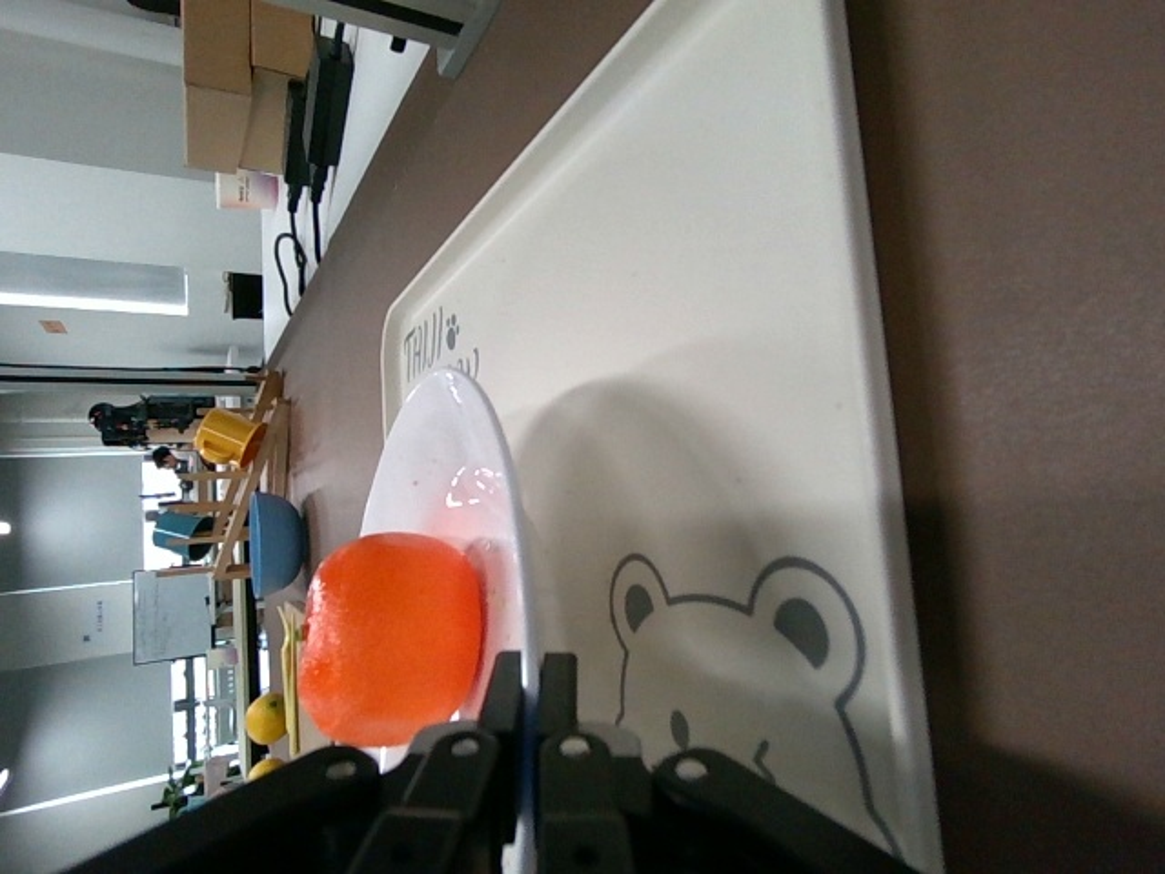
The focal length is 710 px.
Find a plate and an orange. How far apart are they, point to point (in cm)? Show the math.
Plate: at (443, 483), depth: about 25.5 cm
Orange: at (390, 656), depth: about 21.0 cm
Offset in the image plane: about 5.0 cm
Depth offset = 25.5 - 21.0 = 4.5 cm
Distance = sqrt(offset in the image plane^2 + depth offset^2) = sqrt(5.0^2 + 4.5^2) = 6.7 cm
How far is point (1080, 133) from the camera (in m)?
0.114
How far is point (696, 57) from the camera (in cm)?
19.6
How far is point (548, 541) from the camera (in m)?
0.278
